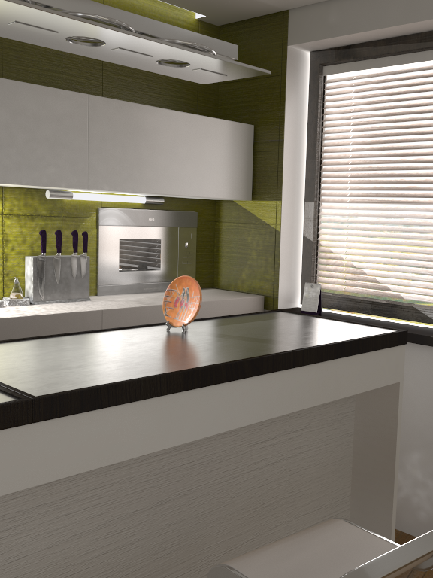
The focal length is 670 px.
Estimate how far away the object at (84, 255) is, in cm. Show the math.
Edge pixels: (84, 231), (84, 277)
Actual size ~ 22.7 cm
Size in pixels = 277 - 231 = 46 px
Distance = focal length * actual size / size in pixels = 670 * 22.7 / 46 = 330.6 cm
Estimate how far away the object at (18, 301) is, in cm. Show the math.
Edge pixels: (2, 301), (30, 301)
Actual size ~ 12.8 cm
Size in pixels = 30 - 2 = 28 px
Distance = focal length * actual size / size in pixels = 670 * 12.8 / 28 = 306.3 cm
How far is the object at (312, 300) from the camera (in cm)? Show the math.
Edge pixels: (311, 282), (311, 313)
Actual size ~ 16.7 cm
Size in pixels = 313 - 282 = 31 px
Distance = focal length * actual size / size in pixels = 670 * 16.7 / 31 = 360.9 cm
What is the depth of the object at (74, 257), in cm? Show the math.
Edge pixels: (75, 229), (75, 278)
Actual size ~ 24.0 cm
Size in pixels = 278 - 229 = 49 px
Distance = focal length * actual size / size in pixels = 670 * 24.0 / 49 = 328.2 cm
